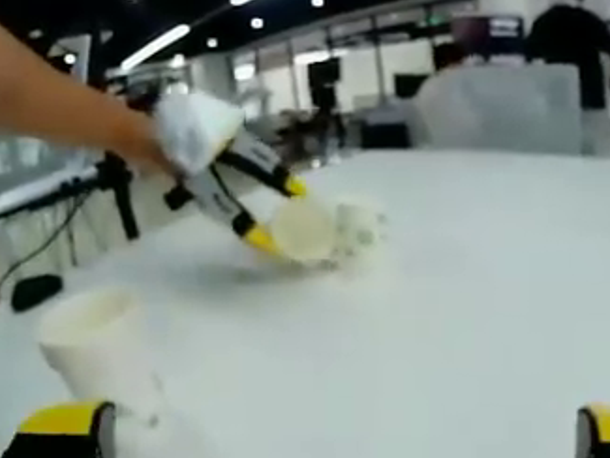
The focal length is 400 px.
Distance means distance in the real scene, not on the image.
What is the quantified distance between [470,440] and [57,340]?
258mm

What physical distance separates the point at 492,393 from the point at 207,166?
1.098 ft

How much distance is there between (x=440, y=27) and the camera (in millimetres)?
4808

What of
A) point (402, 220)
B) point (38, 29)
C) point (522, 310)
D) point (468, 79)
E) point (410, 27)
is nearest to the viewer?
point (522, 310)

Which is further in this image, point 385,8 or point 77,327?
point 385,8

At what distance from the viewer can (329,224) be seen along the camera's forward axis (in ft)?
1.43

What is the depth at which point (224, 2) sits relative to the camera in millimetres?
4763

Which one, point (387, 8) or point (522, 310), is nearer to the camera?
point (522, 310)

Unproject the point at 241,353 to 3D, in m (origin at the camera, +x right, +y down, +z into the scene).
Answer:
(-0.056, 0.106, 0.326)

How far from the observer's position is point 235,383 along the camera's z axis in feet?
0.94

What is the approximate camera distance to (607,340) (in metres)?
0.23

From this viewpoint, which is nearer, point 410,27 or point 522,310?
point 522,310

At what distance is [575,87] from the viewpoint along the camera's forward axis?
84.4cm

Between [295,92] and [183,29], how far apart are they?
83.69 inches

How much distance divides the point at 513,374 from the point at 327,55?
19.266 ft

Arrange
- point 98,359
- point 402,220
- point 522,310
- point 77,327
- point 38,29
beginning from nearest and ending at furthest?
1. point 98,359
2. point 77,327
3. point 522,310
4. point 402,220
5. point 38,29

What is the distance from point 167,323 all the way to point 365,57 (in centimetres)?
574.6

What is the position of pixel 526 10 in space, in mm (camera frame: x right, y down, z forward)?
(2697, -2776, 3861)

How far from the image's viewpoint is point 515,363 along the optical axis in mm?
246

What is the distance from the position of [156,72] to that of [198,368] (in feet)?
19.95

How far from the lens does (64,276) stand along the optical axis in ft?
1.95

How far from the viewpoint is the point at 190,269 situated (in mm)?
533

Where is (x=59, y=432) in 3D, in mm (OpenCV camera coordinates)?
(-66, 53, 80)
